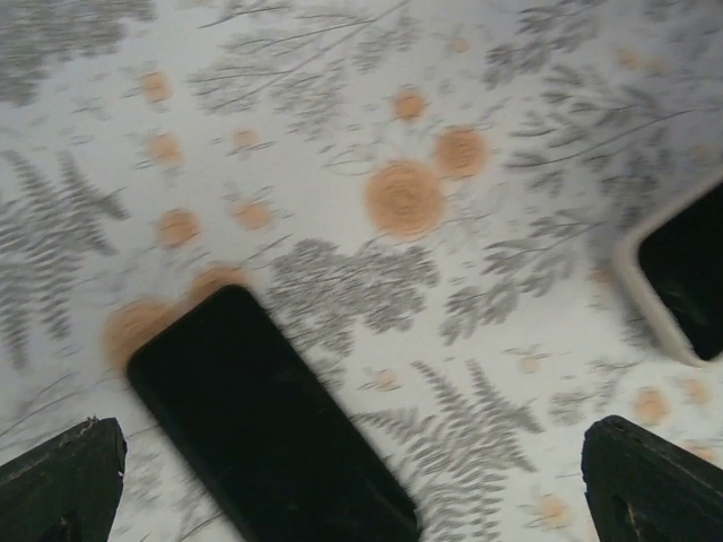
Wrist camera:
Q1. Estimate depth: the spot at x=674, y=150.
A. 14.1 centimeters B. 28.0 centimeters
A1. B.

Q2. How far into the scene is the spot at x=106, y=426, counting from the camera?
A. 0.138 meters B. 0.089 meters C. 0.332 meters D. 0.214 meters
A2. B.

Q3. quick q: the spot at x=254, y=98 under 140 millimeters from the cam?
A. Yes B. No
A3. B.

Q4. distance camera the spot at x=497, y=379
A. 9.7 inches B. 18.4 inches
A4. A.

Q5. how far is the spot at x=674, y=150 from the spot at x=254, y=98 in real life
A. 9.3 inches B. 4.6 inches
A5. A.

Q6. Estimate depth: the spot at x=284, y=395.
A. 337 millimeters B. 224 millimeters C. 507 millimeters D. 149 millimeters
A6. B.

